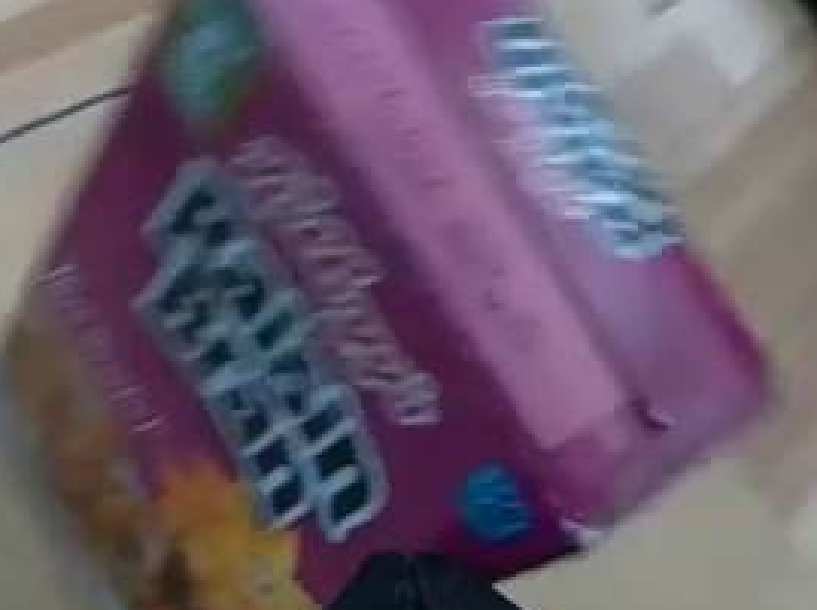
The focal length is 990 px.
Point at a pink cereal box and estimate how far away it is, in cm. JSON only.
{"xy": [378, 341], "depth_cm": 10.5}
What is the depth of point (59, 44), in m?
0.290
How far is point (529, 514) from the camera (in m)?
0.099
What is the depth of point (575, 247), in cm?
10.3
